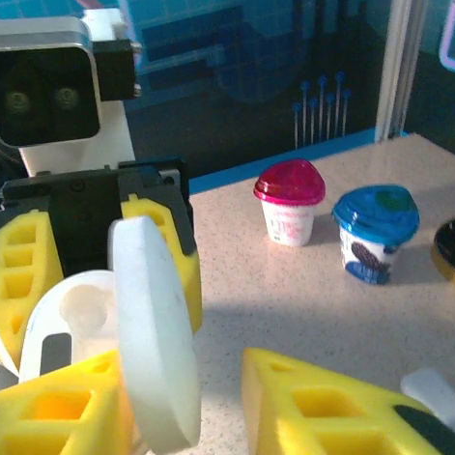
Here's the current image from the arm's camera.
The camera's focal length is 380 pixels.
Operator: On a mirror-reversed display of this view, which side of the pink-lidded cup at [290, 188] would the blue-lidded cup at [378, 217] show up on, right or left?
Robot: Left
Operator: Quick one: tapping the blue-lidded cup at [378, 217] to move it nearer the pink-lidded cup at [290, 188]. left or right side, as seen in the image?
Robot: Right
